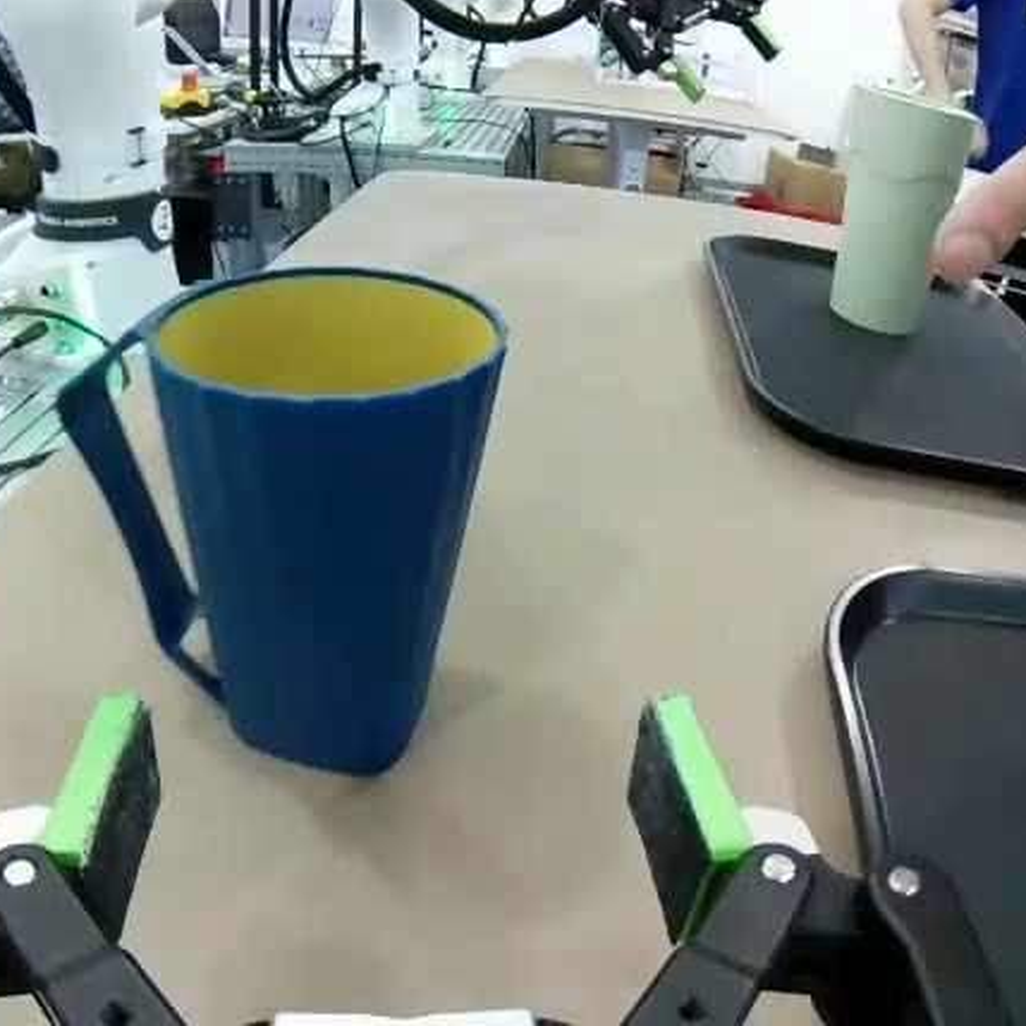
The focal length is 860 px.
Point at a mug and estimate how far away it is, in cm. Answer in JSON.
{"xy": [321, 515], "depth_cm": 17.0}
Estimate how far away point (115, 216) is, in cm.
68.6
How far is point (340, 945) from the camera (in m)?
0.180
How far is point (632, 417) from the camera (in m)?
0.404
